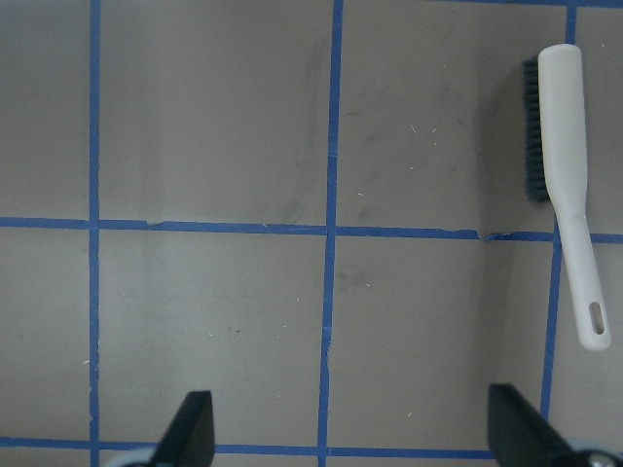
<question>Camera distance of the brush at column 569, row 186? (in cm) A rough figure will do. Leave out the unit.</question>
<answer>41</answer>
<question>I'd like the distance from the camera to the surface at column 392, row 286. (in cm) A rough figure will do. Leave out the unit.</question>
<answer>47</answer>
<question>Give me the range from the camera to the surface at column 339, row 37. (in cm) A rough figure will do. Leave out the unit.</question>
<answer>45</answer>
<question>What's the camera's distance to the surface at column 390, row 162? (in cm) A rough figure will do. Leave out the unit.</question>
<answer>46</answer>
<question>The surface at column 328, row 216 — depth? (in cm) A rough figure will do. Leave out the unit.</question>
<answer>46</answer>
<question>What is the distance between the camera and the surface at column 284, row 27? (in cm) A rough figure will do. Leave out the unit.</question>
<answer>45</answer>
